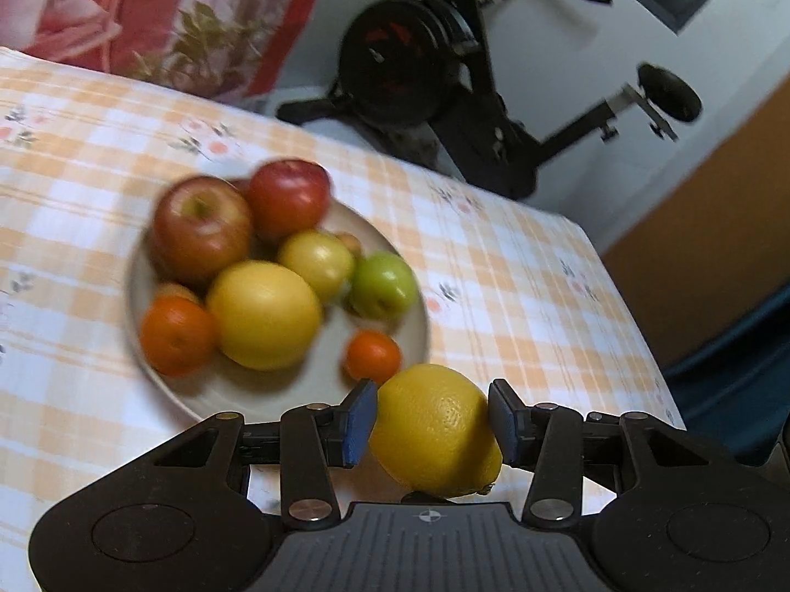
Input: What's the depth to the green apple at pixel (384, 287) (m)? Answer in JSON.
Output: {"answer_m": 0.259}
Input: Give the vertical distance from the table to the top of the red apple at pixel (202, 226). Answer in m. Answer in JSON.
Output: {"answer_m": 0.063}
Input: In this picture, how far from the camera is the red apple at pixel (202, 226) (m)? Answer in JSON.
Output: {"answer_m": 0.189}
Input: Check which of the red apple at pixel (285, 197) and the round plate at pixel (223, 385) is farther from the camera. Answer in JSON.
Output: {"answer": "red apple"}
